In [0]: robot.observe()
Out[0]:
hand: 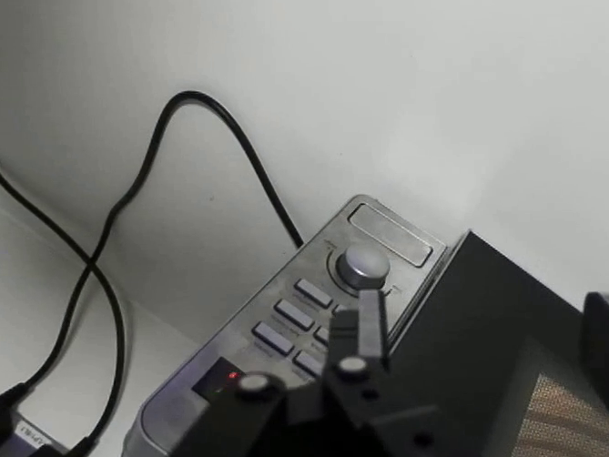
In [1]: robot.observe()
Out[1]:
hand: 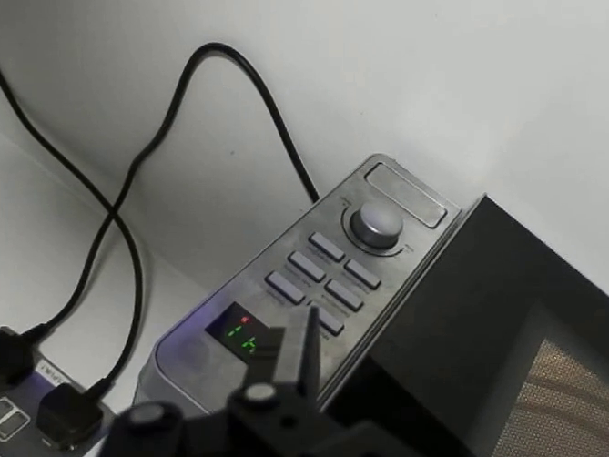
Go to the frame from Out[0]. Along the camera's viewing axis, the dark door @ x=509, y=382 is 0.358 m out.
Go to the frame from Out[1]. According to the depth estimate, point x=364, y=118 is 0.470 m from the camera.
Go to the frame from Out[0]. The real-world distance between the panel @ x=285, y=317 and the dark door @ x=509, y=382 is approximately 0.139 m.
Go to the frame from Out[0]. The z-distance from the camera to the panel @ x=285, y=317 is 0.349 m.
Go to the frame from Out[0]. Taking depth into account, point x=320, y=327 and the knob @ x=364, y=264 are 0.056 m apart.
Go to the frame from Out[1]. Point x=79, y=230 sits 0.709 m from the camera.
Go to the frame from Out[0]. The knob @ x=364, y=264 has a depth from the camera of 0.384 m.
